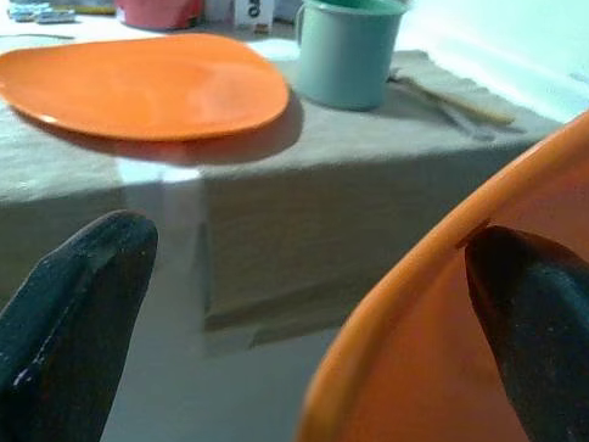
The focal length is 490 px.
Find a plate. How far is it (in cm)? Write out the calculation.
Position in the image: (174, 87)
Endpoints: (6, 102), (284, 79)
Size in pixels = √((284 − 6)² + (102 − 79)²) = 279 px
Real size ≈ 22.2 cm
Distance = focal length × real size / size in pixels = 490 × 22.2 / 279 = 39.0 cm
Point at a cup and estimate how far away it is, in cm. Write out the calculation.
Position in the image: (345, 29)
Endpoints: (297, 36), (390, 59)
Size in pixels = √((390 − 297)² + (59 − 36)²) = 96 px
Real size ≈ 8.3 cm
Distance = focal length × real size / size in pixels = 490 × 8.3 / 96 = 42.4 cm
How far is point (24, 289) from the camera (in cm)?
6.9
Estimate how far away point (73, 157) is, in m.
0.31
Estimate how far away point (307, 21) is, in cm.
41.1
